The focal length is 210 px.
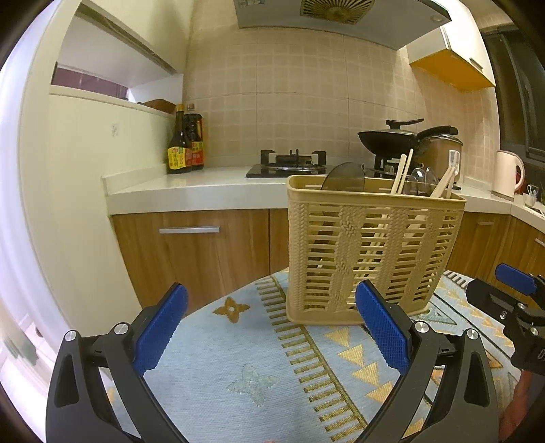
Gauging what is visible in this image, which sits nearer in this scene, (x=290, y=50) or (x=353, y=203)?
(x=353, y=203)

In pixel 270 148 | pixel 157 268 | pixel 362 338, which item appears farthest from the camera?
pixel 270 148

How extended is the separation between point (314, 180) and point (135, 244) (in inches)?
17.85

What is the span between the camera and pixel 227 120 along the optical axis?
2.834 ft

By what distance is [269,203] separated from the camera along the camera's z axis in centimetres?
40.6

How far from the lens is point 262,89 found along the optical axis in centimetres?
82.0

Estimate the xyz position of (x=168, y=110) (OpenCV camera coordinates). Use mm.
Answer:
(-429, -481, 694)

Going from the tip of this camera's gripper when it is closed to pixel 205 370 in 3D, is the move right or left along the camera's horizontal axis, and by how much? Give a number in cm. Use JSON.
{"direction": "left", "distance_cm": 6.1}

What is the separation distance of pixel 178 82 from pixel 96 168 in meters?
0.69

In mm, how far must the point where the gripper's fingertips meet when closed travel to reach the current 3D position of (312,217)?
62

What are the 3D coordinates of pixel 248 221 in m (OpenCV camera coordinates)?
(-0.049, -0.011, 0.430)

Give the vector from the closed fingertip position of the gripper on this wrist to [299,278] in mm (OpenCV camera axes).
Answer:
(25, 13, 59)

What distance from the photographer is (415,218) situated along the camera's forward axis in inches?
5.93

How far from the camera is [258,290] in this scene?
26.7cm

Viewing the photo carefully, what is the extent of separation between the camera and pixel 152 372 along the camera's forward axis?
13.9cm

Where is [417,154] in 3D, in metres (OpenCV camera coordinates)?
(0.543, -0.268, 0.612)

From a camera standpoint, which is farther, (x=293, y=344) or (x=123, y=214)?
(x=123, y=214)

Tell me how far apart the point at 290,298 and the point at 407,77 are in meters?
1.32

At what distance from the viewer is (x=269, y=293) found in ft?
0.85

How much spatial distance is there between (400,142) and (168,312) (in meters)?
0.78

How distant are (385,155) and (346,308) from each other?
692 millimetres

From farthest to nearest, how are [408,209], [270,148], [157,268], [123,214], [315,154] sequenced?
[270,148] > [315,154] > [157,268] > [123,214] > [408,209]

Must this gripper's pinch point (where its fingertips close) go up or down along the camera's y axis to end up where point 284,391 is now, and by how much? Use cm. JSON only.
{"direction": "down", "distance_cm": 10.2}

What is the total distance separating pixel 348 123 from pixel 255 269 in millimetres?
837

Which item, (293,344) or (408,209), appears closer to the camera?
(408,209)

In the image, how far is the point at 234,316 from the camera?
0.22m

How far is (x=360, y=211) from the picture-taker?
154mm
